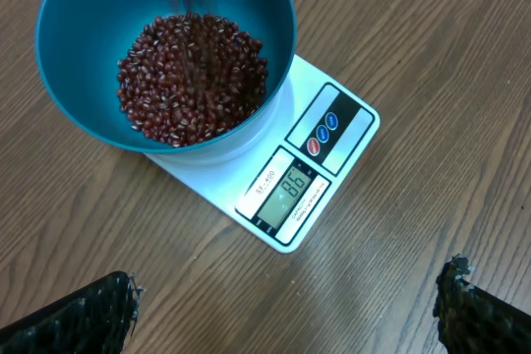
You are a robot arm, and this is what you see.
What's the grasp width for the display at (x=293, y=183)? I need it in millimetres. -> Something like 20 millimetres.
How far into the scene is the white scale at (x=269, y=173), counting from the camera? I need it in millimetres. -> That's 270 millimetres.
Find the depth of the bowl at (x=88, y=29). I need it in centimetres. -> Close to 23 centimetres.
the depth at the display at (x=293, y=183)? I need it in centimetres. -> Depth: 27 centimetres.
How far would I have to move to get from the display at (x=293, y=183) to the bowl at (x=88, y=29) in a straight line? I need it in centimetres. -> Around 19 centimetres, point to point.
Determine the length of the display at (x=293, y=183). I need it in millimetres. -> Somewhere around 51 millimetres.
